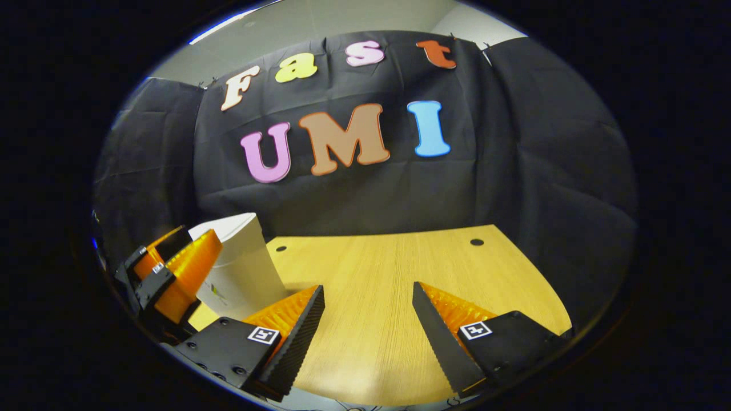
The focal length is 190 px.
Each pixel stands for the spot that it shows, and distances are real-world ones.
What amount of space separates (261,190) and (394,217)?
671 millimetres

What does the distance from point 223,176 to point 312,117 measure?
2.042 feet

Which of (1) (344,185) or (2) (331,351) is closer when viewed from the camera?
(2) (331,351)

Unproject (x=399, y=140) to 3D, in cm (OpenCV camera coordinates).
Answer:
(15.8, -38.7, 68.8)

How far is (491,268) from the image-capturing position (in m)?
0.45

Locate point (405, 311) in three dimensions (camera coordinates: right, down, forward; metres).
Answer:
(0.101, 0.226, 0.374)

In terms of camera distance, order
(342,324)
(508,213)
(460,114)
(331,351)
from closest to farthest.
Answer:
(331,351), (342,324), (460,114), (508,213)

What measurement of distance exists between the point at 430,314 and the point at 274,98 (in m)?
1.07

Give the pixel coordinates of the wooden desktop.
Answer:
(389, 268)

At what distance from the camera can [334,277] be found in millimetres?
545

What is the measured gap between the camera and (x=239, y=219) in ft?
1.14

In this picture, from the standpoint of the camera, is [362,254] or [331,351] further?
[362,254]

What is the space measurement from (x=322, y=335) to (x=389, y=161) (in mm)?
720

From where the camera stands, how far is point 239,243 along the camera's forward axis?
27.9cm

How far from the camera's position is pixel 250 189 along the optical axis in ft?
2.77

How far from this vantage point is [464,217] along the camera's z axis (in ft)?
2.49

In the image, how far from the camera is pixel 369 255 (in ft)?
2.15

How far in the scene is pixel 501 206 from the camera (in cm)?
70.6
